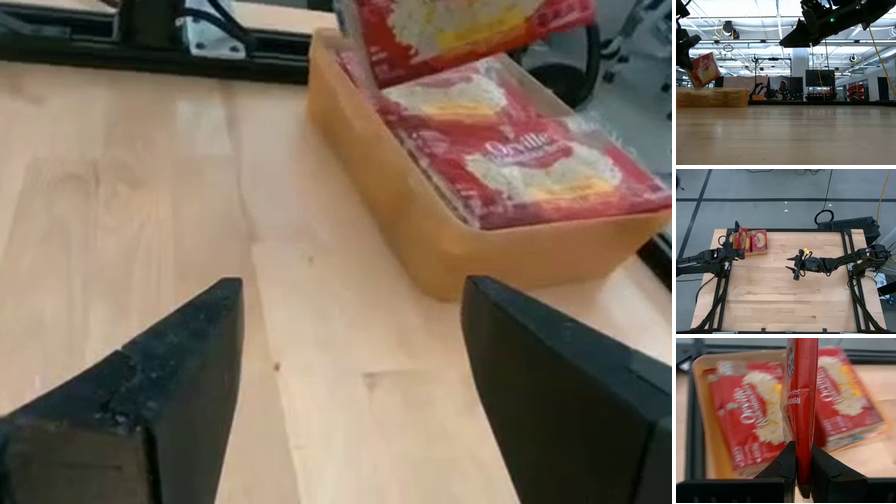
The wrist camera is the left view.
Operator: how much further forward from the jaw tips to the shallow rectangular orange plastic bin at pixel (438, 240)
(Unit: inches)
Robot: about 8.1 inches
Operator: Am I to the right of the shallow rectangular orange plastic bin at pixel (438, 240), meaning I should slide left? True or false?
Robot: false
